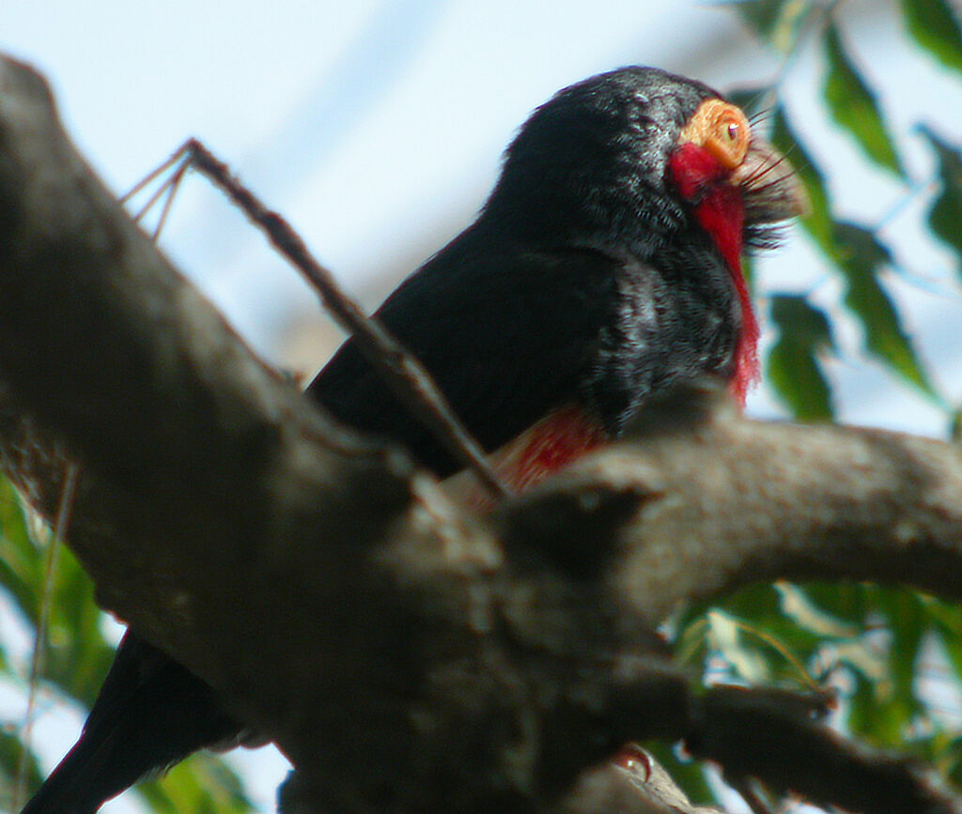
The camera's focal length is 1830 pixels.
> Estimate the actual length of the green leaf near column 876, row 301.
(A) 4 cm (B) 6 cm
B
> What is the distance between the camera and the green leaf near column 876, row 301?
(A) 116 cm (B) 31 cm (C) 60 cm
C
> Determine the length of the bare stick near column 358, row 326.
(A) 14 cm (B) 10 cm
B
